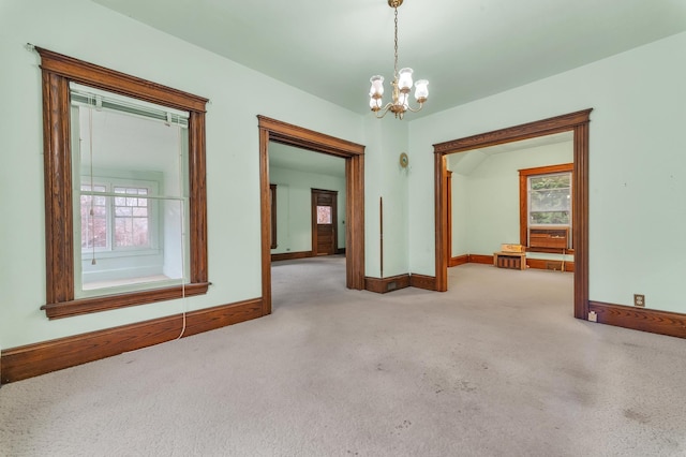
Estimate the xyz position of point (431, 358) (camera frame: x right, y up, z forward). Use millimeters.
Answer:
(678, -999, 2197)

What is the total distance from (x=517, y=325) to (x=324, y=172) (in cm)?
746

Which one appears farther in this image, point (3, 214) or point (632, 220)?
point (632, 220)

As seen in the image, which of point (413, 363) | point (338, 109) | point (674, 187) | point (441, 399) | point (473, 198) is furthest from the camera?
point (473, 198)

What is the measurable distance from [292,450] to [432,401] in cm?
83

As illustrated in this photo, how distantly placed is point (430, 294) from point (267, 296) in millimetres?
2363

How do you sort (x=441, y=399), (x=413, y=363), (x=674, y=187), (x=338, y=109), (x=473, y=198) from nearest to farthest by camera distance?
1. (x=441, y=399)
2. (x=413, y=363)
3. (x=674, y=187)
4. (x=338, y=109)
5. (x=473, y=198)

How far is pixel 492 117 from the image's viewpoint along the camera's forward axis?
383 cm

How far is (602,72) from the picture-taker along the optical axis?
3000mm

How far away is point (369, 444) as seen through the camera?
133 cm

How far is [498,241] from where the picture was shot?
7.22 metres

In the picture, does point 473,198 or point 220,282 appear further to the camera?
point 473,198

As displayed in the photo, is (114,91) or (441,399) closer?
(441,399)

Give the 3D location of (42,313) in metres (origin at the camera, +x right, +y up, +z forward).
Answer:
(-2.12, -0.60, 2.02)

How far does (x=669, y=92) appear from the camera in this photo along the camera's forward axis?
267 centimetres

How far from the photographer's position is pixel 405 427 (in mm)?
1446

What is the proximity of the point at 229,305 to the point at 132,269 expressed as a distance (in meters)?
0.97

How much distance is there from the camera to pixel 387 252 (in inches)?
174

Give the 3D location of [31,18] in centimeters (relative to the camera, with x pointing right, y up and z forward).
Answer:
(-215, 145, 198)

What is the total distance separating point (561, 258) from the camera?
632 centimetres

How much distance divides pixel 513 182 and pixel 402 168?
4001mm

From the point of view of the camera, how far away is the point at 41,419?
59.6 inches

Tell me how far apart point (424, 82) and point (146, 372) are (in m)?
3.02
